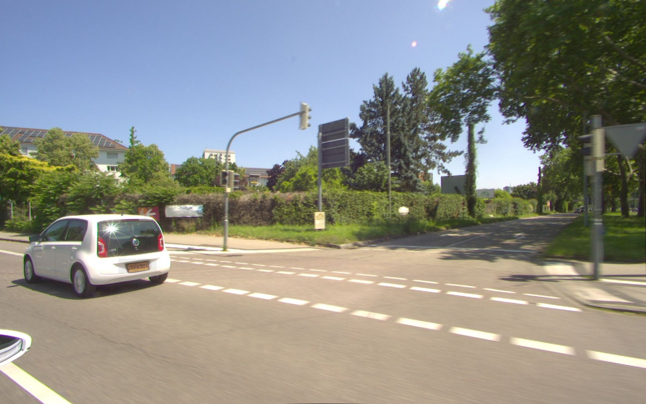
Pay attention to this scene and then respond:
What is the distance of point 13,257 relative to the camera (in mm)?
11380

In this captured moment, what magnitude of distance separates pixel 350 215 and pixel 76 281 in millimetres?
18425

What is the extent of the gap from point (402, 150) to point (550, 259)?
21.8 m

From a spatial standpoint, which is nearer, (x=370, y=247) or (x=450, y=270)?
(x=450, y=270)

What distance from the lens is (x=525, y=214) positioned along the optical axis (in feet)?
201

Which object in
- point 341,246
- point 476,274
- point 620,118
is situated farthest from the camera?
point 620,118

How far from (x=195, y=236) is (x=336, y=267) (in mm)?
11711

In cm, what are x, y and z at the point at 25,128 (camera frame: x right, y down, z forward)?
(-6265, -1617, 6946)

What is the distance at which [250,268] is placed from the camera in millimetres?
9028

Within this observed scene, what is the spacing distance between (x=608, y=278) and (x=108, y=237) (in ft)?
34.2

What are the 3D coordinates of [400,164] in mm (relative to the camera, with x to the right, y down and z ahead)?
(6971, -3828, 29966)

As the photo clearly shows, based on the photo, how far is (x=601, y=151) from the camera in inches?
278

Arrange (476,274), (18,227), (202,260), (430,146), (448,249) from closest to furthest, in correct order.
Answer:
(476,274), (202,260), (448,249), (18,227), (430,146)

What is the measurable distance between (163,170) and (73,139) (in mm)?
15553

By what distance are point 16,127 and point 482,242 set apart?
90.8 meters

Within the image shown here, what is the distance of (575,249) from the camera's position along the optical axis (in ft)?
34.3

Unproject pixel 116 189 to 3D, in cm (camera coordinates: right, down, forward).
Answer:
(-1324, -115, 2117)

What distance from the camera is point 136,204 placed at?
20.1 m

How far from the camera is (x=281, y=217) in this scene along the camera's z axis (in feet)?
67.9

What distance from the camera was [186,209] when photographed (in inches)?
781

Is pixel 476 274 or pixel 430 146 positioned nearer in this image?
pixel 476 274

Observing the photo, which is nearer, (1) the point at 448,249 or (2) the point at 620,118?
(1) the point at 448,249

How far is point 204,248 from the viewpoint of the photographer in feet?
46.1
